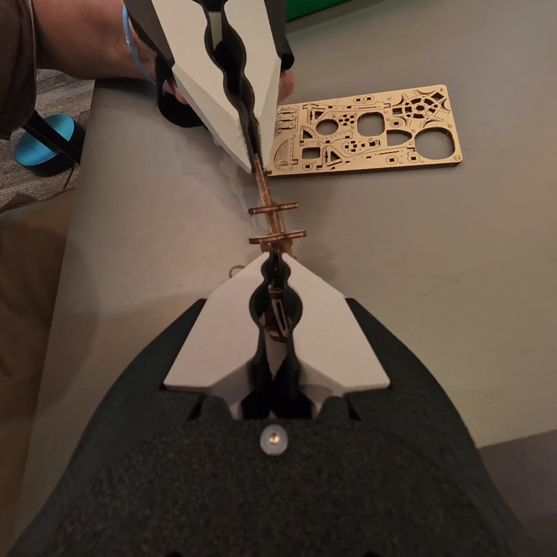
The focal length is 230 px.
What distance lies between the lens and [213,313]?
0.09 metres

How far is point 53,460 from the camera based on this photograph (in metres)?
0.17

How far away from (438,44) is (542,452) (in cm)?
35.1

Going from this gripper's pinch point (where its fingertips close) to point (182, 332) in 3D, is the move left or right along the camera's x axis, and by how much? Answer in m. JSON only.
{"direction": "left", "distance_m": 0.032}

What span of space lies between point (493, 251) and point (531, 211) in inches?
1.72

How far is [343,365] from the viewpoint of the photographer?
0.07m

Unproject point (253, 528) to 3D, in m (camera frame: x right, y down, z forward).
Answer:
(-0.004, 0.041, 0.039)

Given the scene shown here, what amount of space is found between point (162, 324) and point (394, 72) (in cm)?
32.9

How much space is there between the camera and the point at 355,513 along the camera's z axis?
0.04 metres

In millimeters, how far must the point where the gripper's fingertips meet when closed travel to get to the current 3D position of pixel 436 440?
118

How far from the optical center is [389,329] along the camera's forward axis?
164 millimetres

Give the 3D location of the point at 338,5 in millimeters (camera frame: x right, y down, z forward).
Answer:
(72, -332, 284)

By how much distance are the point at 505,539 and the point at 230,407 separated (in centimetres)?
6.3

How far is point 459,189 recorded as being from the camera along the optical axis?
0.613 ft

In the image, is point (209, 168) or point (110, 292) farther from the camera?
point (209, 168)

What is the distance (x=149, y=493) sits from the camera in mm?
42

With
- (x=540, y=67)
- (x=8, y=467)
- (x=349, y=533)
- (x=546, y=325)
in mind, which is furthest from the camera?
(x=8, y=467)

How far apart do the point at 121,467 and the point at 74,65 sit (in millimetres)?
455

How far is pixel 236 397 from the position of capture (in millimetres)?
70

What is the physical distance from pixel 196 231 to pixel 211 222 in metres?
0.02

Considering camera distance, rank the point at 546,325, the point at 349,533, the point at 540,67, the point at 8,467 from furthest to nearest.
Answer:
1. the point at 8,467
2. the point at 540,67
3. the point at 546,325
4. the point at 349,533

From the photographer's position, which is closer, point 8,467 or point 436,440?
point 436,440

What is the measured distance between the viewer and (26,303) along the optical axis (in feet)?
0.97

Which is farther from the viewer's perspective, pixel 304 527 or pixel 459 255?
pixel 459 255

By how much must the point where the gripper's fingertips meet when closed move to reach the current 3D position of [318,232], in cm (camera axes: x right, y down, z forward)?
(3.5, -2.4, 4.4)

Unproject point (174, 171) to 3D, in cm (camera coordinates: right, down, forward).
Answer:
(-11.0, -11.3, 24.6)

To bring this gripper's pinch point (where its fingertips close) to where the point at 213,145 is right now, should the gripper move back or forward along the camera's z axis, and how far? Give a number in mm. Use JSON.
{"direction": "forward", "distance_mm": 95}
